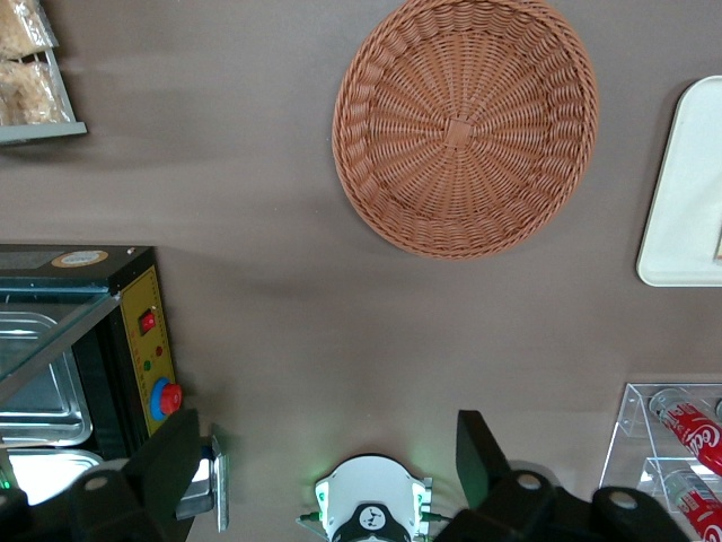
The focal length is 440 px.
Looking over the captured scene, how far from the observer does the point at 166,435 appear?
0.419 ft

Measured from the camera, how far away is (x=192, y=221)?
58.1 cm

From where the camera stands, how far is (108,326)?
494 mm

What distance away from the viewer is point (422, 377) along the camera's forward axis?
2.211 ft

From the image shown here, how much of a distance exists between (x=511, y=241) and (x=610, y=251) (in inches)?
6.69

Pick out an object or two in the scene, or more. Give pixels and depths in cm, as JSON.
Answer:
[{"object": "tray", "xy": [687, 192], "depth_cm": 56.2}]

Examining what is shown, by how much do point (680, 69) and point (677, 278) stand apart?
0.270 m

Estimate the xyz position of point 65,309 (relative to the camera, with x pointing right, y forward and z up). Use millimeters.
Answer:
(-330, 481, -37)

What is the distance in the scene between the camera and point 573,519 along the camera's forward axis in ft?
0.323

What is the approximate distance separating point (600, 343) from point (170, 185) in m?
0.647

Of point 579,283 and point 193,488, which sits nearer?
point 579,283

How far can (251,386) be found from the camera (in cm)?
68.1

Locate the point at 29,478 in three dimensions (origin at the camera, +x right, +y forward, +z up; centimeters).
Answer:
(-44.3, 57.8, -26.7)

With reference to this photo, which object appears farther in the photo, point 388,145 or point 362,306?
point 362,306

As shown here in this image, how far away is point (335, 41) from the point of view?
500 millimetres

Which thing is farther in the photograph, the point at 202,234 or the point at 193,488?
the point at 193,488

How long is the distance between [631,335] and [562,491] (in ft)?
2.101

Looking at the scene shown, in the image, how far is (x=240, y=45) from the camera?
1.650 ft
